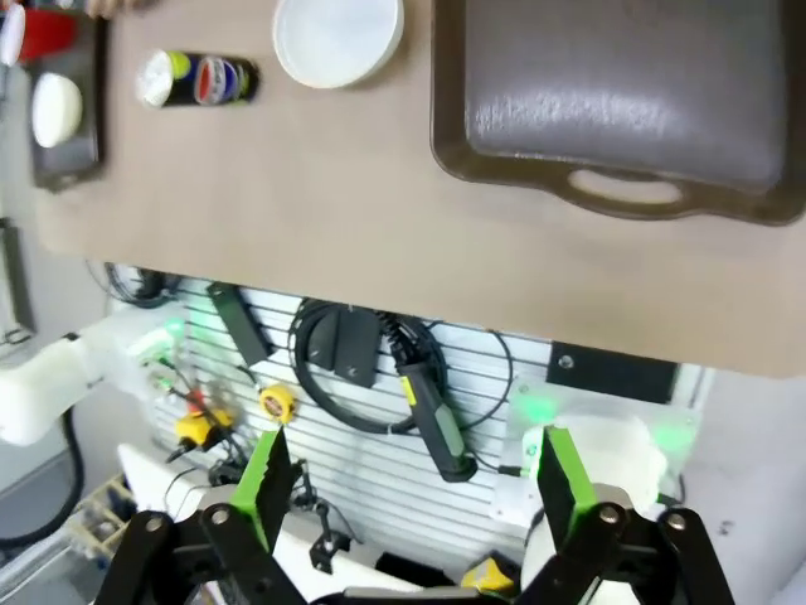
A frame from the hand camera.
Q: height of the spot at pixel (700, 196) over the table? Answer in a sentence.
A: Its height is 15 mm.
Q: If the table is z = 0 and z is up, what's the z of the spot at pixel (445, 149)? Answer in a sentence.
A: Its height is 20 mm.
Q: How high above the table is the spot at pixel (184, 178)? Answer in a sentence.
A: It's 0 mm up.
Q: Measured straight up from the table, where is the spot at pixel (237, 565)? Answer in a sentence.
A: Its height is 314 mm.
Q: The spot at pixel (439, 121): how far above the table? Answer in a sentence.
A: Its height is 23 mm.
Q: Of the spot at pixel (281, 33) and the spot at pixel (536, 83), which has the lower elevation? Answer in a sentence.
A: It's the spot at pixel (536, 83).
